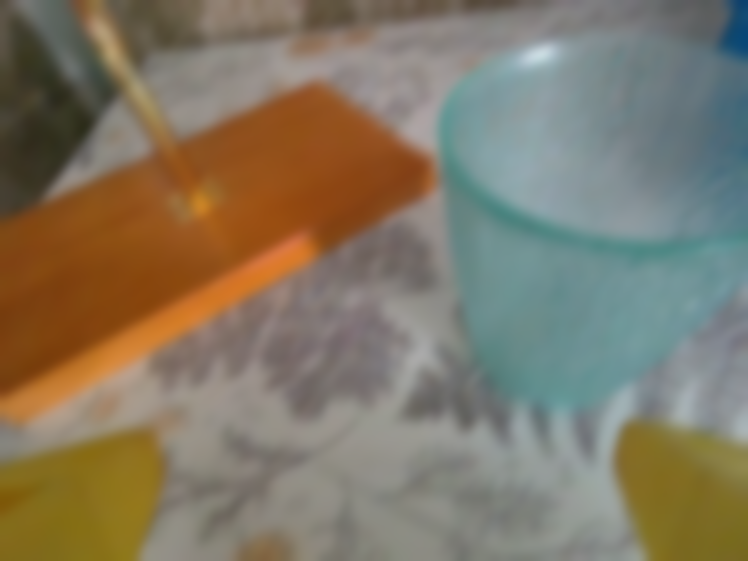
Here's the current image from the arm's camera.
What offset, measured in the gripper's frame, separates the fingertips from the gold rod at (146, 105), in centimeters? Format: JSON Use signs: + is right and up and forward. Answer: {"right_cm": -9.9, "up_cm": 5.5, "forward_cm": 13.3}
